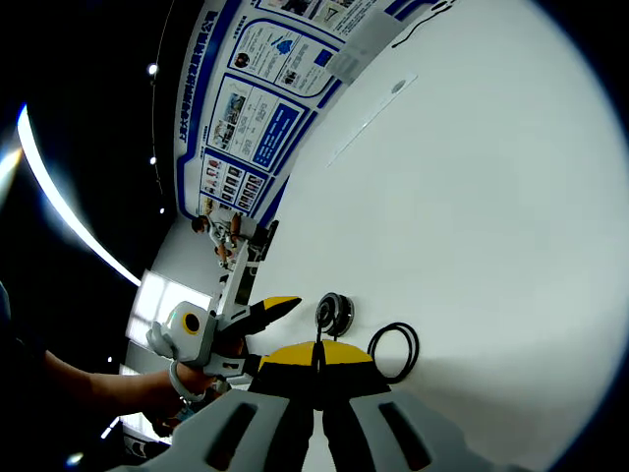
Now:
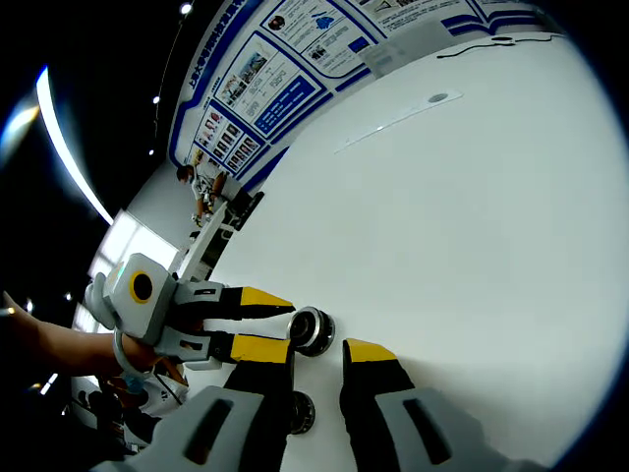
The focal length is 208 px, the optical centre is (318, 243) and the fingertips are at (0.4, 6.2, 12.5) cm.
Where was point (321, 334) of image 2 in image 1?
[341, 313]
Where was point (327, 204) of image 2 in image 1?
[331, 208]
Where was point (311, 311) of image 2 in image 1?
[330, 296]
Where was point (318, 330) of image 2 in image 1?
[338, 311]
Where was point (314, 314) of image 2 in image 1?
[334, 297]
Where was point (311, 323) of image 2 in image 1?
[331, 305]
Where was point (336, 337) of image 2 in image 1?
[356, 316]
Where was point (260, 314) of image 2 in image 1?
[280, 313]
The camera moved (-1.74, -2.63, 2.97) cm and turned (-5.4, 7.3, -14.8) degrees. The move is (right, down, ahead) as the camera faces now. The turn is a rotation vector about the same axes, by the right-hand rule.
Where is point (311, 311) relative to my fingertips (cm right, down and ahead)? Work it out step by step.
Same point in image 1: (330, 296)
Lens distortion: small
Corrected for the turn = (330, 296) rotated by (5.4, -7.3, 14.8) degrees = (293, 274)
Parallax in y = 274 - 311 = -37 px
Pixels from centre = 274 - 243 = 31 px
Depth = (focal length · move down - pixels from centre · move ahead) / parallax = (208 · (-2.63) - 31 · 2.97) / (-37) = (-547.04 - 92.07) / (-37) = -639.11 / (-37) = 17.3 cm
Right of the camera ≈ -0.6 cm
Down from the camera ≈ 5.9 cm
Offset = (right, down, depth) - fingertips = (-0.6, 5.9, 17.3) - (0.4, 6.2, 12.5) = (-1.0, -0.3, 4.8) cm
Would closing now pinch that exact spot? no
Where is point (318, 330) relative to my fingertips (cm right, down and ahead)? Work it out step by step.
Same point in image 1: (338, 311)
Lens distortion: too large to triangulate
Depth by eye ≈ 14.9 cm
Right of the camera ≈ 0.0 cm
Down from the camera ≈ 6.7 cm
Offset = (right, down, depth) - fingertips = (0.0, 6.7, 14.9) - (0.4, 6.2, 12.5) = (-0.4, 0.5, 2.4) cm
Would closing now pinch that exact spot? no
